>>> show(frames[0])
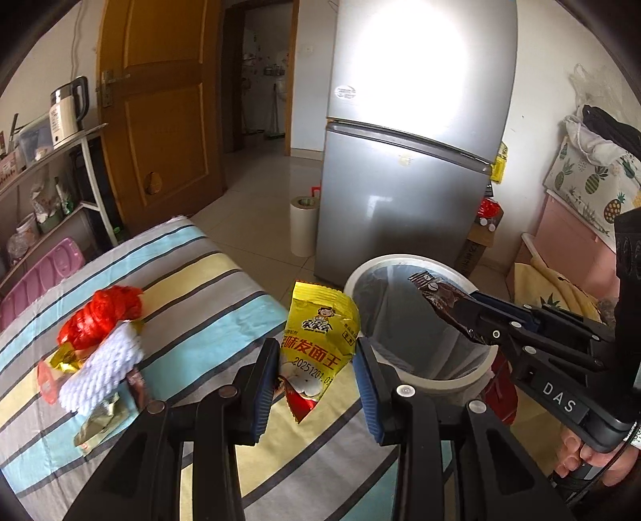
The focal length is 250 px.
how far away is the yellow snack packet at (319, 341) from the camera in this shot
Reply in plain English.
0.106 meters from the camera.

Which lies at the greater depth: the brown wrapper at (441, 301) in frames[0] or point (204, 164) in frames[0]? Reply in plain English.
I think point (204, 164) in frames[0].

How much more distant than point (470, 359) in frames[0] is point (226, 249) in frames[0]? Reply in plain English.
0.828 meters more distance.

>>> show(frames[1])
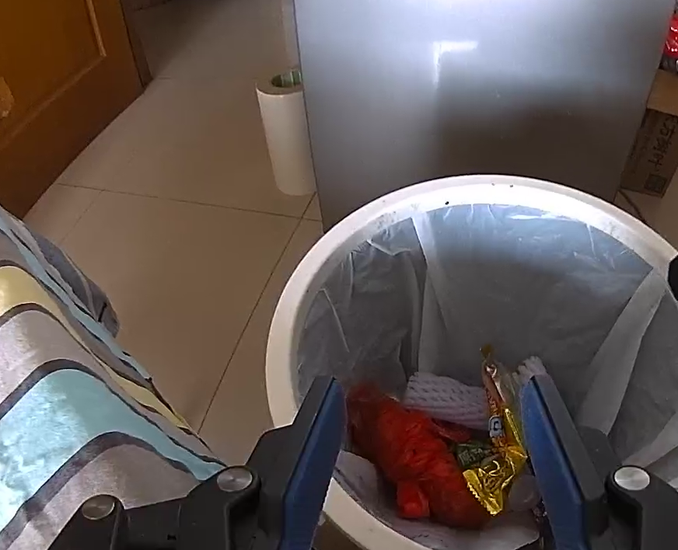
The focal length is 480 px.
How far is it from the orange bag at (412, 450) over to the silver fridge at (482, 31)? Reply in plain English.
They're about 0.462 meters apart.

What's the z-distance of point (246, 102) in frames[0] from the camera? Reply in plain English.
2.435 meters or so.

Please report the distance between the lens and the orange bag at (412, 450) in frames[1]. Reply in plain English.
Its depth is about 0.301 meters.

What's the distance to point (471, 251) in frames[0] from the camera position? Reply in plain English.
The camera is 0.971 meters from point (471, 251) in frames[0].

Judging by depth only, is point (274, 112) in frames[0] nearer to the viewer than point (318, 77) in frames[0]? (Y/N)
N

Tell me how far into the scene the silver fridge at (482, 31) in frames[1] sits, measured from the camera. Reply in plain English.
It's about 0.491 meters away.

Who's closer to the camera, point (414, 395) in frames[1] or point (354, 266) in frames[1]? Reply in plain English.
Closer: point (354, 266) in frames[1]

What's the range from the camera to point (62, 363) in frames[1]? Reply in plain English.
It's 0.193 meters away.

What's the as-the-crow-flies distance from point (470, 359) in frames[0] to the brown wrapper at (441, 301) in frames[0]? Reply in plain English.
Roughly 0.229 meters in a straight line.

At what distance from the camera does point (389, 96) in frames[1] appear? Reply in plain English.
Close to 0.611 meters.

